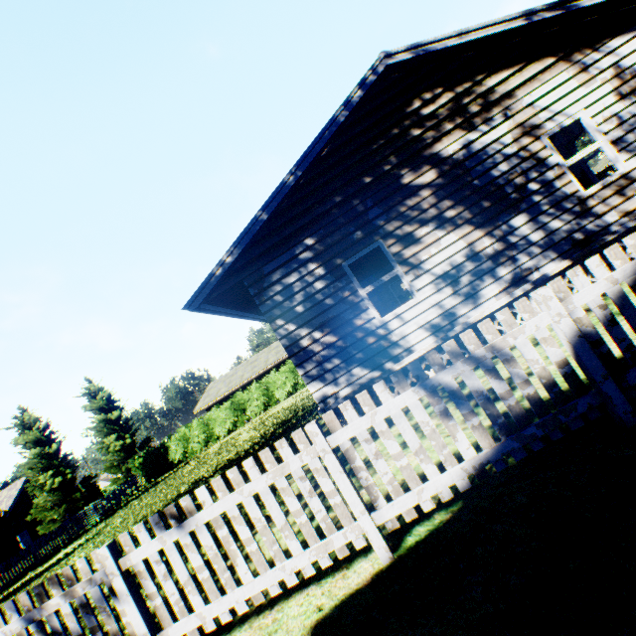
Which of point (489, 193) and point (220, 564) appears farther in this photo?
point (489, 193)

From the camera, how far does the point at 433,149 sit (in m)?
7.03

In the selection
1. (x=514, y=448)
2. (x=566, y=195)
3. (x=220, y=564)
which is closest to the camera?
(x=514, y=448)

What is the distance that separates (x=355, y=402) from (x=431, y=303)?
273 centimetres

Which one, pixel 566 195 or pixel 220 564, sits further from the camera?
pixel 566 195

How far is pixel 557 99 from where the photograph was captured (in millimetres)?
6820

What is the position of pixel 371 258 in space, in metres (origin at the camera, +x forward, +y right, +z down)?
(12.51, 2.09, -2.33)

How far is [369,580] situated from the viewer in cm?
282

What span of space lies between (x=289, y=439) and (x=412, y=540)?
8216mm

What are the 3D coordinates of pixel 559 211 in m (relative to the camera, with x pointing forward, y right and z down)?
(6.70, 5.09, -2.25)

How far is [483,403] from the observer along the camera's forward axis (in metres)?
2.95

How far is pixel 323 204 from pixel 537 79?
5296 mm

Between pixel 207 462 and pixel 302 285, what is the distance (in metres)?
15.5

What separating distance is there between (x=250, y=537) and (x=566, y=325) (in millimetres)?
3561

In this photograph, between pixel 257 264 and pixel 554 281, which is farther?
pixel 257 264

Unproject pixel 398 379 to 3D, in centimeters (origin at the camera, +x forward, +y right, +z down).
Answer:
(305, 78, 59)

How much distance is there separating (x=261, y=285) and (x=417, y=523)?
5450 millimetres

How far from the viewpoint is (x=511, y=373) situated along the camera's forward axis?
294cm

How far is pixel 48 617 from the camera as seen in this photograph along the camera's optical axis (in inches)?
130

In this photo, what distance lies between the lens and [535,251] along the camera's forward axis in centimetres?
670

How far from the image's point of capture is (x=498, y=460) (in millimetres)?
2916

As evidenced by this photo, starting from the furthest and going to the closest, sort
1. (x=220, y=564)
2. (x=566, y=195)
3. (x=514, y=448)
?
(x=566, y=195)
(x=220, y=564)
(x=514, y=448)

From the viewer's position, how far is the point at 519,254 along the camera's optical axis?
6.73 meters
